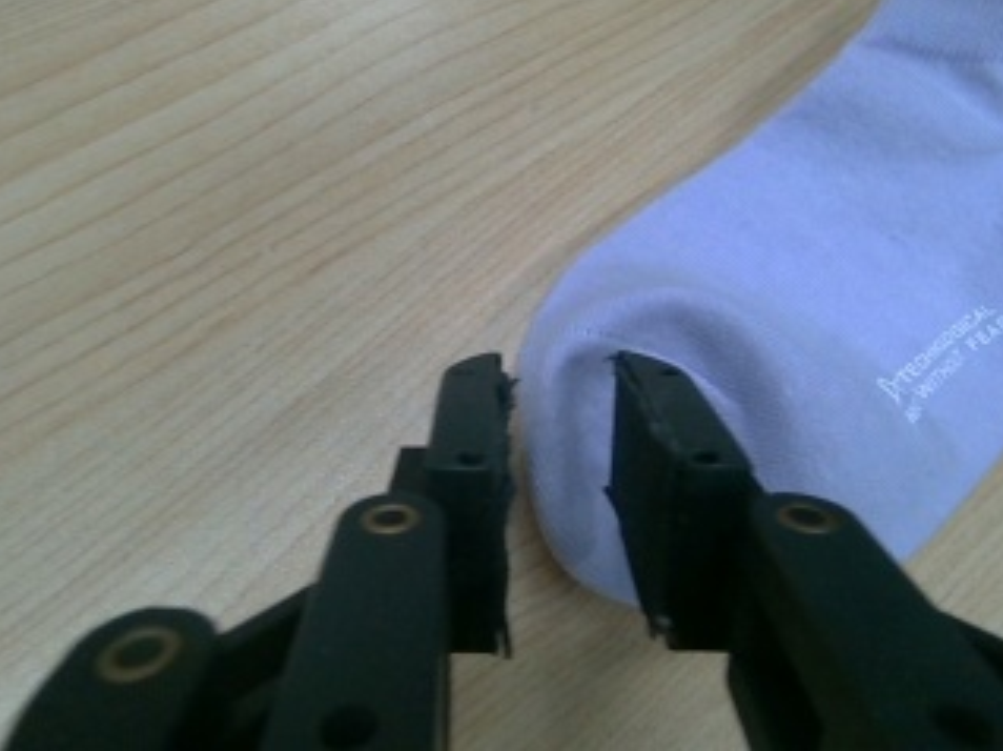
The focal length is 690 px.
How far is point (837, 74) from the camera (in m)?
0.151
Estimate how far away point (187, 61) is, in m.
0.152
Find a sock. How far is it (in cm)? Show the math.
Location: (894, 269)
Edge pixels: (742, 143), (1001, 453)
Span in the image = √((1001 − 742)² + (453 − 143)²) = 404 px
True span ≈ 8.2 cm
Distance from the camera = focal length × true span ÷ span in the image = 690 × 8.2 ÷ 404 = 14.0 cm
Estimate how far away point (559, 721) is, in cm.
11.0
